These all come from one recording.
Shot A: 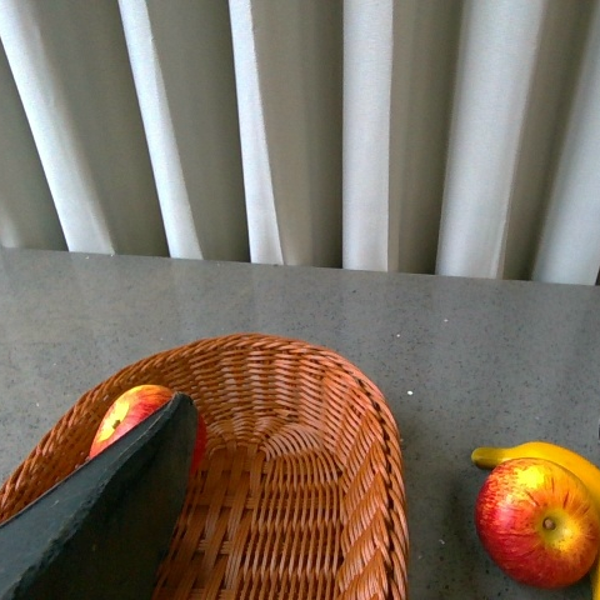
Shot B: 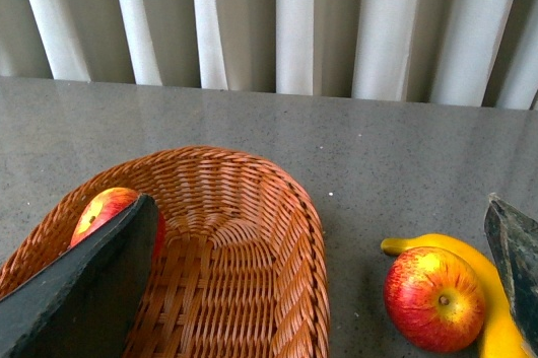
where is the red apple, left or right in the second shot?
right

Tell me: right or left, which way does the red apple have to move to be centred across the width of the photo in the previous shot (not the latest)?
left

